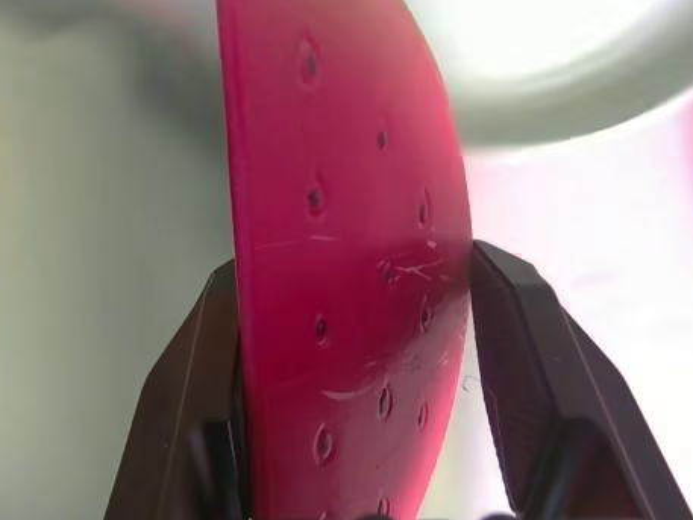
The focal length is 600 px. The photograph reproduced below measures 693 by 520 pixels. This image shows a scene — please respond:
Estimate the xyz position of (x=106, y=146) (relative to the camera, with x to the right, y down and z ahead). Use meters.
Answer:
(-0.083, -0.039, 0.200)

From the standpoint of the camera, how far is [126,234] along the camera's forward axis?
0.205m

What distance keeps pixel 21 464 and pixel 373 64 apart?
21.5 centimetres

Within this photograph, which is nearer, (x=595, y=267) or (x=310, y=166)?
(x=310, y=166)

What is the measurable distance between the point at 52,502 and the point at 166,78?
0.549 feet

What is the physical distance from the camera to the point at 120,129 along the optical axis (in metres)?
0.199

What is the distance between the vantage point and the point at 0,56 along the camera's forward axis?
0.653 feet

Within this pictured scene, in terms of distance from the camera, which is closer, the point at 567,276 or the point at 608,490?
the point at 608,490

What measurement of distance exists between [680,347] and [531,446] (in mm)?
123

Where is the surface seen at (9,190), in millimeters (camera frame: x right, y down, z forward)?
(-121, -25, 207)

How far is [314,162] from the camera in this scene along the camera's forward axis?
0.282 feet

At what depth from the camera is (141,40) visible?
192 millimetres

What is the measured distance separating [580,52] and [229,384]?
14.3 cm

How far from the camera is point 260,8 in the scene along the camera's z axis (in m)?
0.075

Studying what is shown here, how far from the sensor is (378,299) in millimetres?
104

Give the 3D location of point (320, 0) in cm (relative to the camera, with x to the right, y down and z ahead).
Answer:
(-0.4, -3.8, 8.4)

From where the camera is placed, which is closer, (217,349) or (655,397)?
(217,349)

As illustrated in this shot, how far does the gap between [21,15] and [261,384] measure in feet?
0.596

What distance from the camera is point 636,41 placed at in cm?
16.6

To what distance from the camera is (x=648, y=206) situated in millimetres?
181
